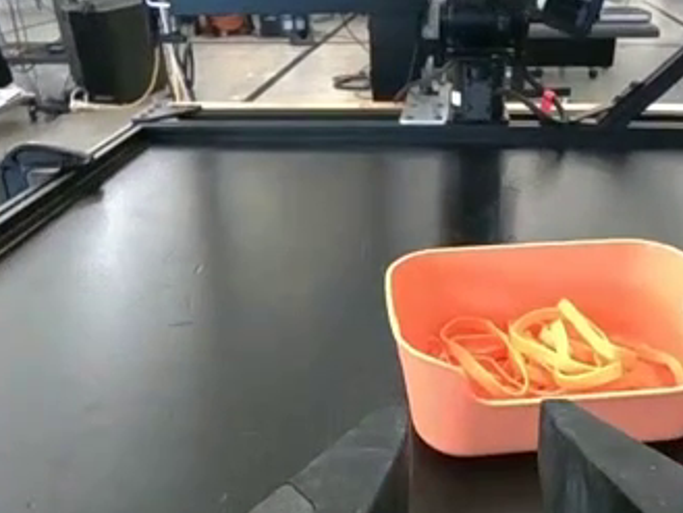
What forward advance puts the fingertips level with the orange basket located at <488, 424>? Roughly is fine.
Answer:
0.15 m.
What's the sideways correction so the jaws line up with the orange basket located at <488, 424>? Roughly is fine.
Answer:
0.02 m to the right.
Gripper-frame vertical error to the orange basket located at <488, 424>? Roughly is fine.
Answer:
0.08 m down.
